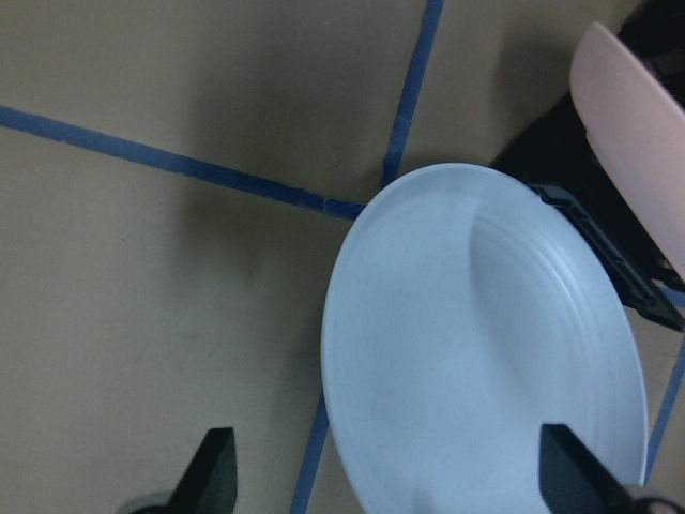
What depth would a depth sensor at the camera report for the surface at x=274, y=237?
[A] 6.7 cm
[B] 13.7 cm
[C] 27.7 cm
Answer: C
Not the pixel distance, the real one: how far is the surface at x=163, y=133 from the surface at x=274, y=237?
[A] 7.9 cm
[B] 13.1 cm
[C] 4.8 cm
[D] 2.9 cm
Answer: A
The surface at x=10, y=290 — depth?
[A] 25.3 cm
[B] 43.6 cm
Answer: A
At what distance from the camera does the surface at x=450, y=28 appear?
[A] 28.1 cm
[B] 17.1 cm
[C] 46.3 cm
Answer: A
